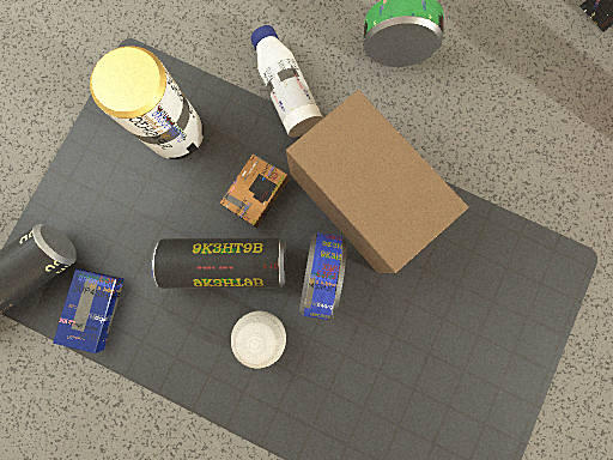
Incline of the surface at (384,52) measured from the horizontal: 90°
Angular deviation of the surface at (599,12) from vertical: 0°
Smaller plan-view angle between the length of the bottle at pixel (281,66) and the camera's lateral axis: 66°
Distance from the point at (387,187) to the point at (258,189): 143 millimetres
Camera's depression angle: 83°
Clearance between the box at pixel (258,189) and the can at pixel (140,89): 64 millimetres
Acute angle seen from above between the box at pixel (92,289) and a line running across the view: 77°
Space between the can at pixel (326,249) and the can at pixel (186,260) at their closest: 19 millimetres
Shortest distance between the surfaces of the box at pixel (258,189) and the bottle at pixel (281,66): 39 millimetres
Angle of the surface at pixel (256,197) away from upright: 90°
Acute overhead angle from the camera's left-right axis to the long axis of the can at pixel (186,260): 0°
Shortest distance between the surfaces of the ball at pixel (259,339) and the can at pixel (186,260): 24 millimetres
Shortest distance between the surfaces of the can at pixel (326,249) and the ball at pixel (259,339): 24 millimetres
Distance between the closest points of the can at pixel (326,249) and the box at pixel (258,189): 61 millimetres
